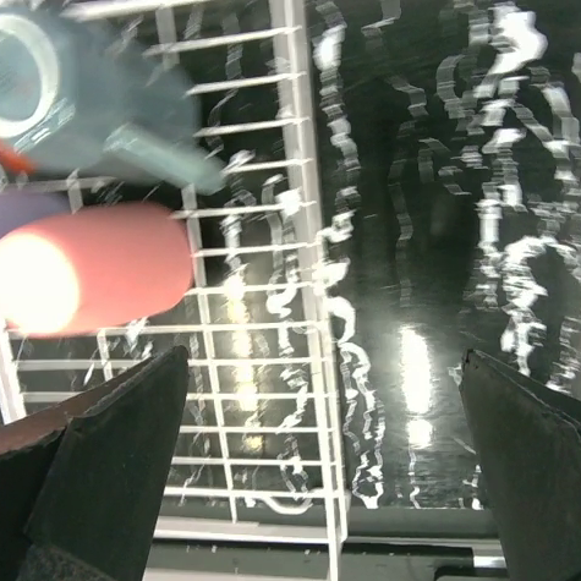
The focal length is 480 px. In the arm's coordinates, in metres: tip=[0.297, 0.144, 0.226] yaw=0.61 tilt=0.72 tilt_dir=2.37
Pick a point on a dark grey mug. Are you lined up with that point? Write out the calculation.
Dark grey mug: at (50, 85)
Going straight down, the gripper lands at: (373, 278)
Error right in the image ≈ -0.127 m
Error up in the image ≈ 0.103 m
Image right, in the arm's axes = (cos(yaw), sin(yaw)) = (cos(0.61), sin(0.61)) = (0.820, 0.573)
Image up, in the arm's axes = (-sin(yaw), cos(yaw)) = (-0.573, 0.820)
Move = error right · image right + error up · image up = -0.127 · (0.820, 0.573) + 0.103 · (-0.573, 0.820) = (-0.163, 0.012) m
New position = tip + move = (0.297, 0.144) + (-0.163, 0.012) = (0.134, 0.156) m
Length of the move = √((-0.163)² + 0.012²) = 0.163 m
Lined up (within 0.02 m)? 0.163 ≥ 0.02, so no
